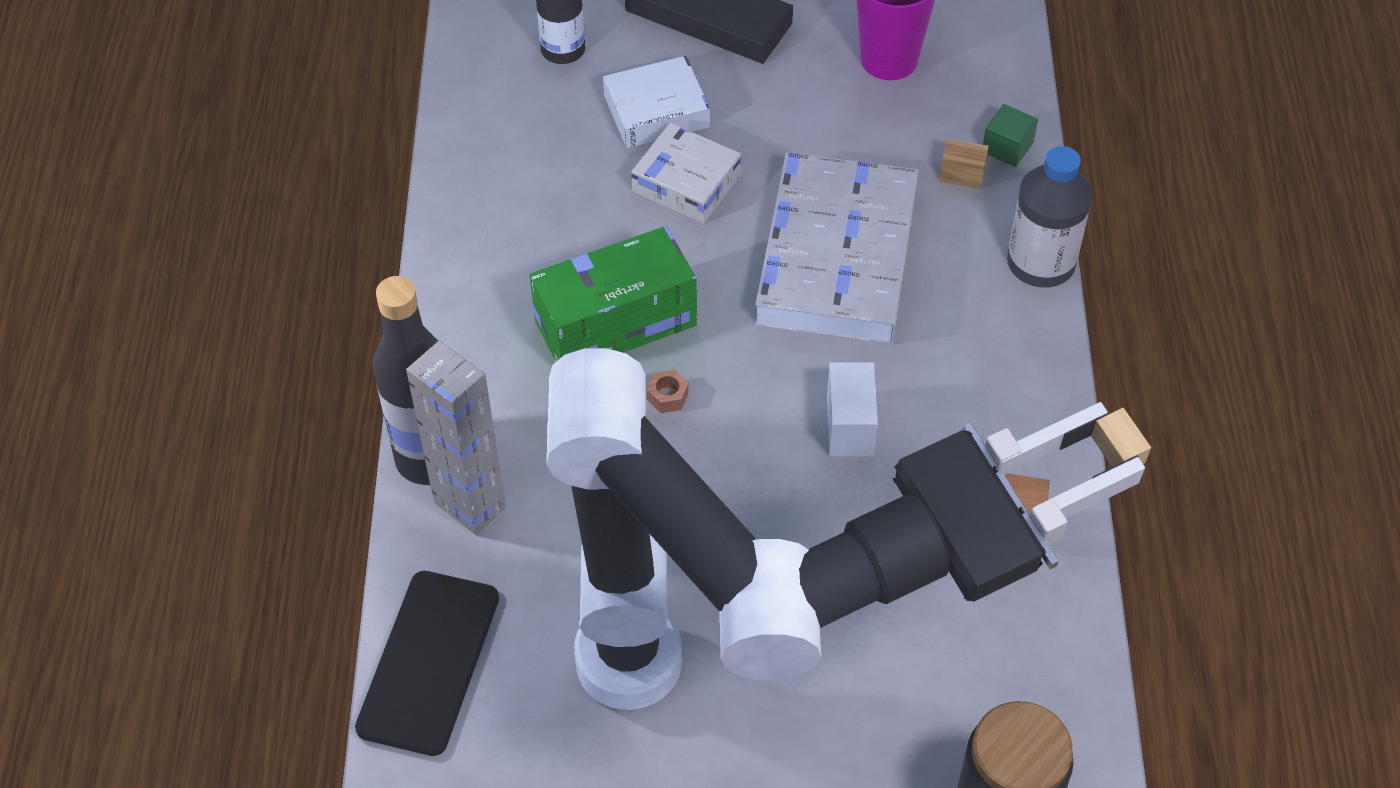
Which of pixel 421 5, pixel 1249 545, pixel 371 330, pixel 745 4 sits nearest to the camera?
pixel 745 4

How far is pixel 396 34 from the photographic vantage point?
3.12m

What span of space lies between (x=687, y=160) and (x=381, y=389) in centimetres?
42.0

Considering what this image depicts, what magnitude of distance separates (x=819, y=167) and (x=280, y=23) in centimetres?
147.9

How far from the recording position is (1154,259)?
2.87 meters

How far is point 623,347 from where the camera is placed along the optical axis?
1826 millimetres

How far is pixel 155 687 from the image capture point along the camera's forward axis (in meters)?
2.50

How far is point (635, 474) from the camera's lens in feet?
4.39

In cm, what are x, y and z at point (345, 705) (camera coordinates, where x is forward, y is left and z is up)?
(248.4, 42.8, -37.6)

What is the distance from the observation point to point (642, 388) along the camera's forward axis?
1.37m

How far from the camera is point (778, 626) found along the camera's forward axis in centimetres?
130.3

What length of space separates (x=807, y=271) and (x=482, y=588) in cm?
41.6

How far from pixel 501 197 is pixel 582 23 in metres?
0.20

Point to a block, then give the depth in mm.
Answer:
(963, 163), 1917 mm

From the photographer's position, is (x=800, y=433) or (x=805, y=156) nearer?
(x=800, y=433)

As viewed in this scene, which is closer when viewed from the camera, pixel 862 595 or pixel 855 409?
pixel 862 595

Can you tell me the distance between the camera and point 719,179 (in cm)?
190.7

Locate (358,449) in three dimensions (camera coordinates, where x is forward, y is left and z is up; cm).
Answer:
(269.5, 44.7, -7.3)
